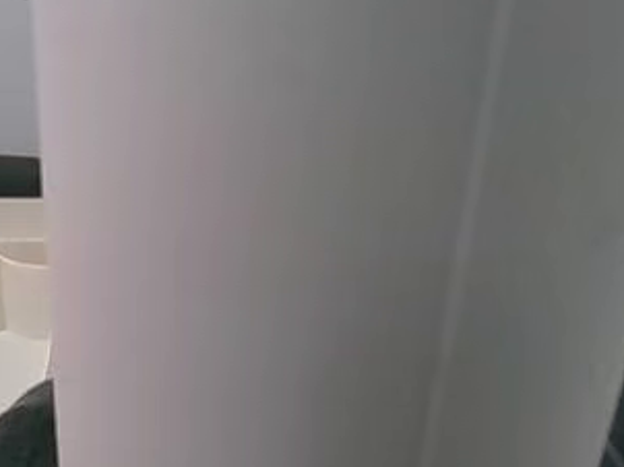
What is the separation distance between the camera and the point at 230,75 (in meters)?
0.052

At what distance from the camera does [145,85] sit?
54 millimetres

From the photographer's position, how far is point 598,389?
0.217 feet

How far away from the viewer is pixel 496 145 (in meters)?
0.055

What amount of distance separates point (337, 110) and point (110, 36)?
0.015 m

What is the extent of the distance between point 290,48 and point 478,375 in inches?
1.04

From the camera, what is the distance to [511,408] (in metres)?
0.062

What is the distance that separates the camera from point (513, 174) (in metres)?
0.057

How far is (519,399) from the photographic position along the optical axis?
0.063m

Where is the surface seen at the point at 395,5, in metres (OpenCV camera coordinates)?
(0.005, -0.013, 0.051)

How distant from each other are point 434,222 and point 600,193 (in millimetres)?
13

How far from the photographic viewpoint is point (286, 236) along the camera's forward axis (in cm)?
5.5

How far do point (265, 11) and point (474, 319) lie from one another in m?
0.025

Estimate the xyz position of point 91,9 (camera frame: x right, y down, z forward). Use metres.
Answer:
(-0.014, -0.015, 0.054)

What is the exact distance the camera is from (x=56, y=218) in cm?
5.9

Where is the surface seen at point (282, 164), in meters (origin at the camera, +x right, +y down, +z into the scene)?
(-0.002, -0.004, 0.053)
